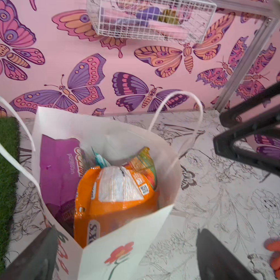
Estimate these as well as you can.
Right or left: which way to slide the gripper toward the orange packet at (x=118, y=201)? Confirmed: left.
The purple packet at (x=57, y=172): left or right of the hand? It's left for the purple packet at (x=57, y=172).
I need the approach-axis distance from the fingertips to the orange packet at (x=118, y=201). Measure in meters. Estimated 0.105 m.
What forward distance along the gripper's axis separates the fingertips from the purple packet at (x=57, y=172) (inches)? 6.3 in from the fingertips.
